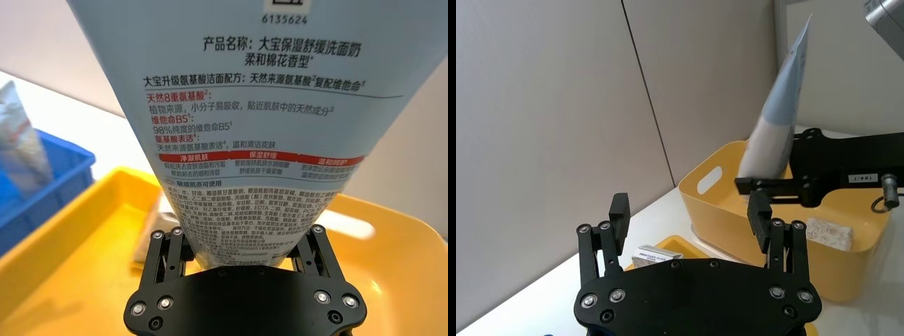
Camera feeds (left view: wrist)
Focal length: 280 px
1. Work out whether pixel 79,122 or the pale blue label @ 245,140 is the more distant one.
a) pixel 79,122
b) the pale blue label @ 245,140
a
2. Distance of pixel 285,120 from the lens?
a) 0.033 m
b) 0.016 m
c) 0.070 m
c
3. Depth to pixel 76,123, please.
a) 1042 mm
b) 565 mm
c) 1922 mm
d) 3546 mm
b
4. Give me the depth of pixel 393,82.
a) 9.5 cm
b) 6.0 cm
b
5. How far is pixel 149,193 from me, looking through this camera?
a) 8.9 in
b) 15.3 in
b
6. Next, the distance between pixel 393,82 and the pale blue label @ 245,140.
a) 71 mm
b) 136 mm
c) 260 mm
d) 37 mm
d
